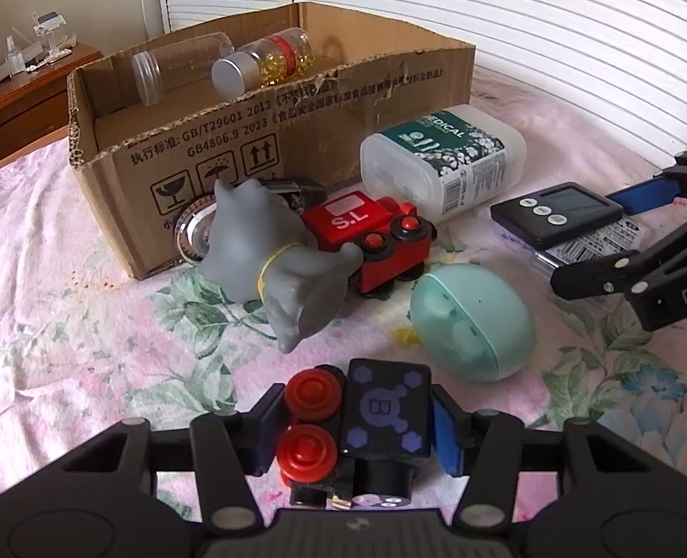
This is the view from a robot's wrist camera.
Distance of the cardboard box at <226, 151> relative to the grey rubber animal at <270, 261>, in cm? about 6.7 cm
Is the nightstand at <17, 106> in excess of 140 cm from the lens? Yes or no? no
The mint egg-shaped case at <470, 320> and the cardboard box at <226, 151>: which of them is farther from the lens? the cardboard box
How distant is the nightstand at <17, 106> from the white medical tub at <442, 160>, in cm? about 107.0 cm
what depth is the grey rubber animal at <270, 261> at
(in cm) about 16.6 cm
